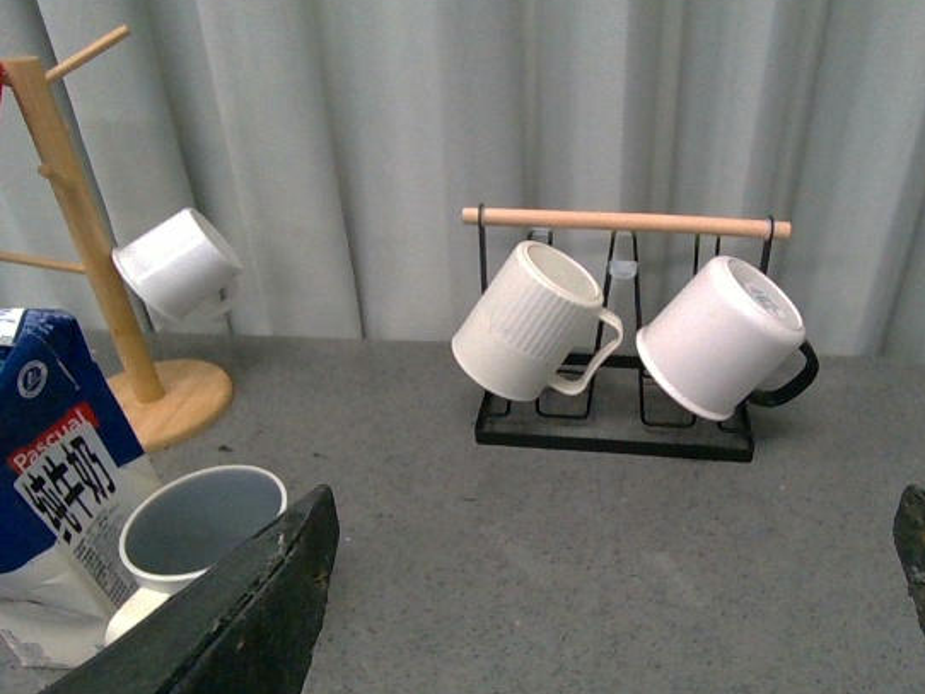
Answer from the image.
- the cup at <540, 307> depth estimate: 18.6 inches
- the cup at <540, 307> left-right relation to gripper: left
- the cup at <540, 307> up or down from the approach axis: down
